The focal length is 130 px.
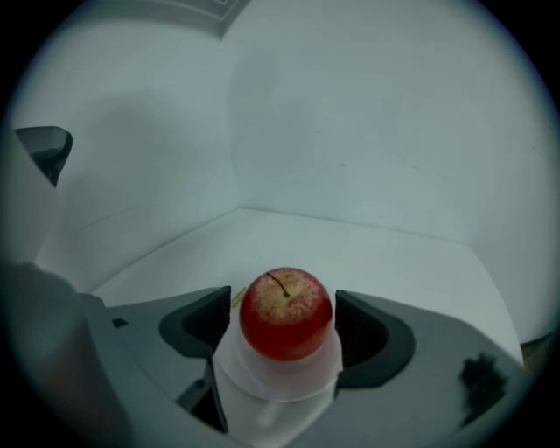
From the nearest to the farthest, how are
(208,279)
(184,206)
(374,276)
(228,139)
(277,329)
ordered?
(277,329) < (374,276) < (208,279) < (184,206) < (228,139)

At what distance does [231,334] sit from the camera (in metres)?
0.129

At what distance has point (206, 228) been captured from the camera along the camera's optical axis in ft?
1.334

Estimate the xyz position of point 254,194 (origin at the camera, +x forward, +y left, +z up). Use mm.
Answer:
(497, 103, 110)

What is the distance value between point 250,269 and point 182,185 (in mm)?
367

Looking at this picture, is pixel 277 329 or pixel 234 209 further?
pixel 234 209

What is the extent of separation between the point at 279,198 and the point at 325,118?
27.0 cm

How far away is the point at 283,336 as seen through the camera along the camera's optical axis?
0.200 ft

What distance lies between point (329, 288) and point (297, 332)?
13.8 centimetres

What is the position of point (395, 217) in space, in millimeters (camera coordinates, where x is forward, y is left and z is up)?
(266, -284, 14)

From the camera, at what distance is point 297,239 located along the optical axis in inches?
11.95

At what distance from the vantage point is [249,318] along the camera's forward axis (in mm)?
69

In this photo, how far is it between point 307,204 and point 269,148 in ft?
0.701

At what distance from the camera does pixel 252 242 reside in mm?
309

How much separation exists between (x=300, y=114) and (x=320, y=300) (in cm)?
39.8

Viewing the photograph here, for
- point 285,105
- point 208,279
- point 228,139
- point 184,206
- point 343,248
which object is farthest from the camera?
point 228,139

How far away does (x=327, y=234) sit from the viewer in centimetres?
31.0

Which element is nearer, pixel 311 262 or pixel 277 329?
pixel 277 329

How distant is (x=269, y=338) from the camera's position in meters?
0.061

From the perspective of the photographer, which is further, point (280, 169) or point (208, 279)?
point (280, 169)

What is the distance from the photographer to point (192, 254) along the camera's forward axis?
0.285 meters

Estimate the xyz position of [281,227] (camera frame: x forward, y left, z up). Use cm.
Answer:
(35.7, -0.1, -1.3)

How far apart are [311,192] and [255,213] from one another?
0.700 ft
